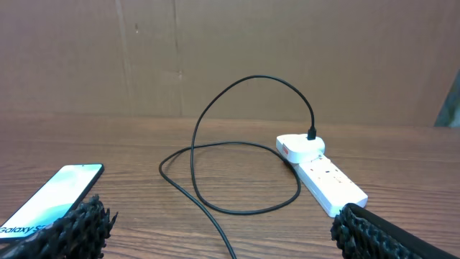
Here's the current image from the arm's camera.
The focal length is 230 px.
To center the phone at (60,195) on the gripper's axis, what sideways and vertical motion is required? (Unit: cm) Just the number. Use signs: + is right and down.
(-26, 17)
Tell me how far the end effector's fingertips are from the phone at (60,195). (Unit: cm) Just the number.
37
